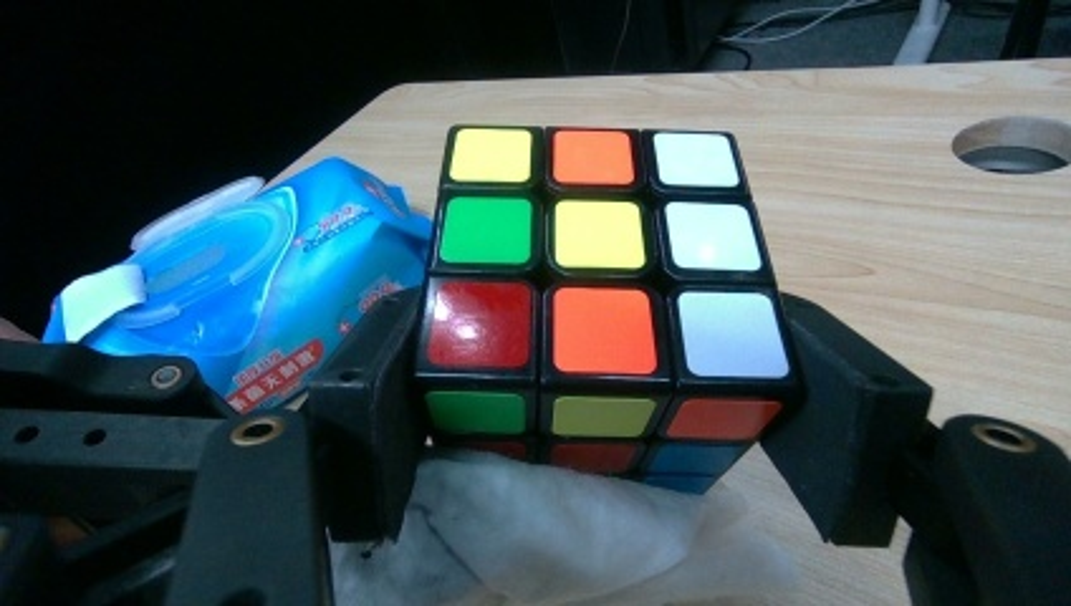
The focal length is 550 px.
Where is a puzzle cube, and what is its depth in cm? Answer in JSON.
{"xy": [604, 271], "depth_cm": 7.7}
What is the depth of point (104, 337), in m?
0.269
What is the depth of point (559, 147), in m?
0.089
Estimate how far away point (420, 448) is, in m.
0.081
